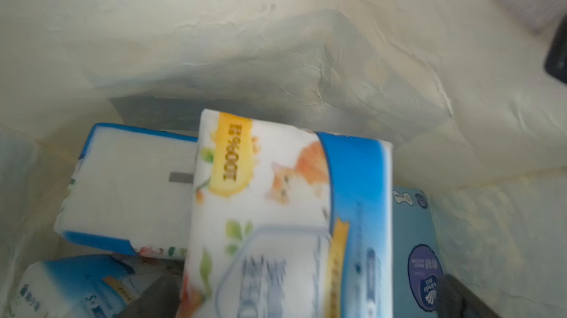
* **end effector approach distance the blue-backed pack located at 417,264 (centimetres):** 9.0
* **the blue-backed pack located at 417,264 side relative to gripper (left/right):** right
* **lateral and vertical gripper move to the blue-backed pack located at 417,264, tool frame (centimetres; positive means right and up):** 8.7, -10.3
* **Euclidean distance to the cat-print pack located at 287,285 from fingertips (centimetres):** 1.1
